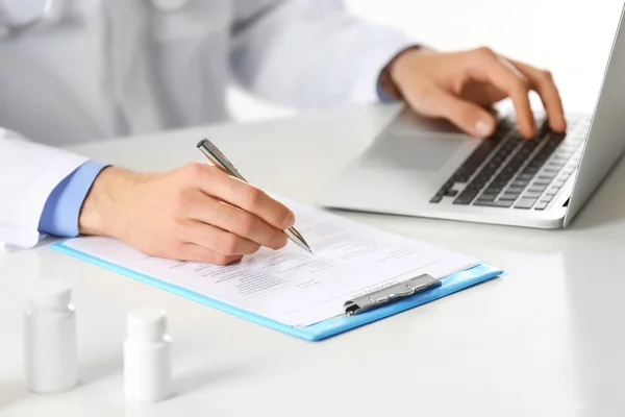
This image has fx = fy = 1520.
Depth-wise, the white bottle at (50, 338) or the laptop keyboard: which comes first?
The white bottle.
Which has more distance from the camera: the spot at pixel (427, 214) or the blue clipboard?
The spot at pixel (427, 214) is the more distant one.
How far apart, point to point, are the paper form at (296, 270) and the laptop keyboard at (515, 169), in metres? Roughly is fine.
Roughly 0.3 meters in a straight line.
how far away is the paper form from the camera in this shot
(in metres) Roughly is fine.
1.3 meters from the camera.
